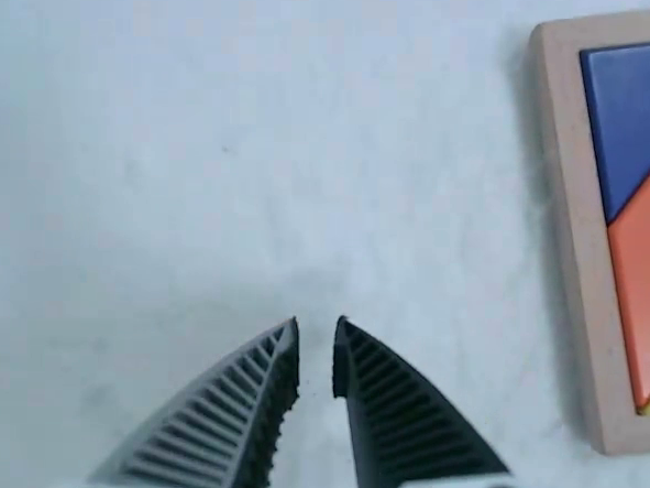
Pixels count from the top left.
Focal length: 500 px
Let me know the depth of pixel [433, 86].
14.8 centimetres

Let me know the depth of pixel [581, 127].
13.6 centimetres

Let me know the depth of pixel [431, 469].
8.3 centimetres

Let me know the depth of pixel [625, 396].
13.1 centimetres

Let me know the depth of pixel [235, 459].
8.4 centimetres

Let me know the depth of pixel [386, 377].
10.6 centimetres

